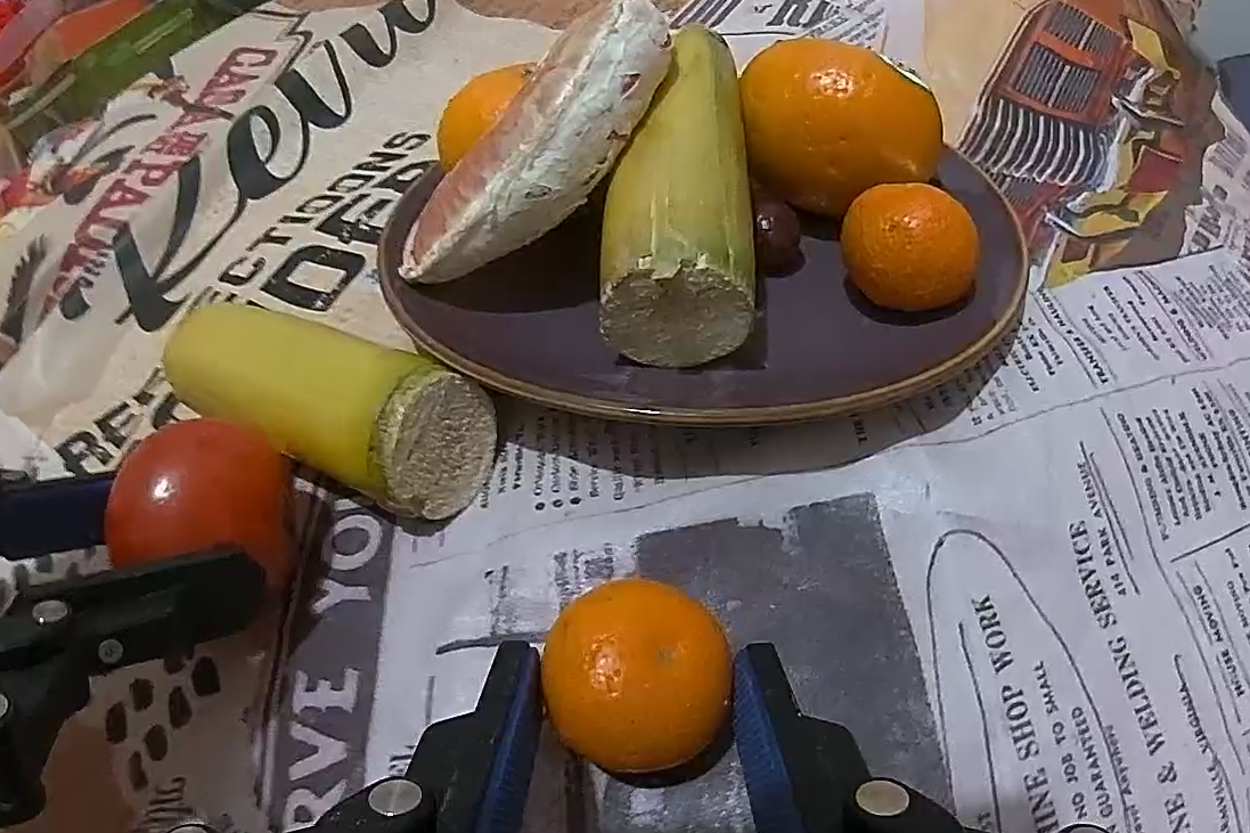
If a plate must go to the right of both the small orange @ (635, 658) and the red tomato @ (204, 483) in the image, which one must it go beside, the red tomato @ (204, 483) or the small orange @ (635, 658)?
the small orange
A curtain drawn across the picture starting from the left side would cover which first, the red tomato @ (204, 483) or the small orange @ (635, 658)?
the red tomato
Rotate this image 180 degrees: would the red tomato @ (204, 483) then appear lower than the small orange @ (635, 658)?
yes
